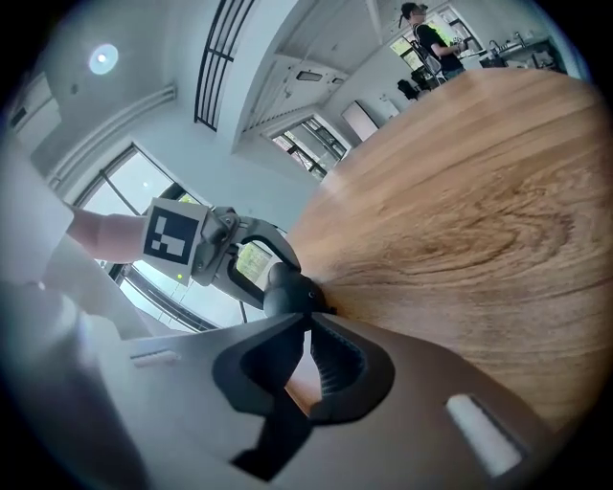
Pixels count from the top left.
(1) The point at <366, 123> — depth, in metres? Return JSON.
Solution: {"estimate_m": 3.551}
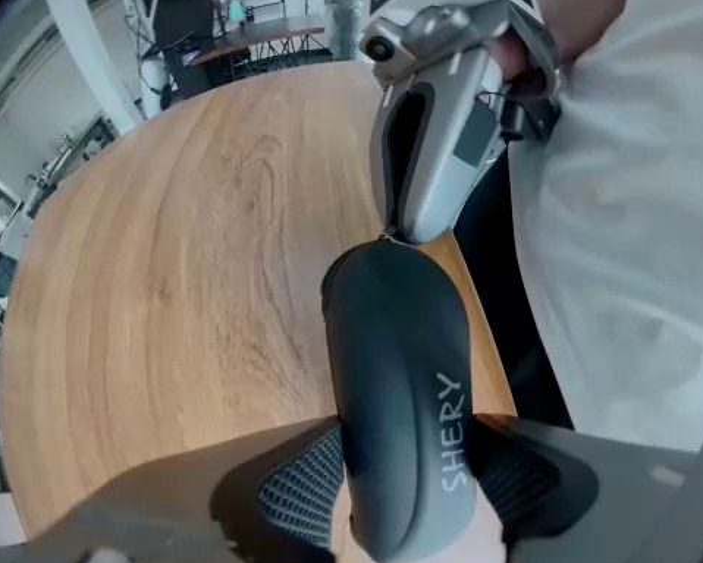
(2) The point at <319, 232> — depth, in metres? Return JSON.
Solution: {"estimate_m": 0.193}
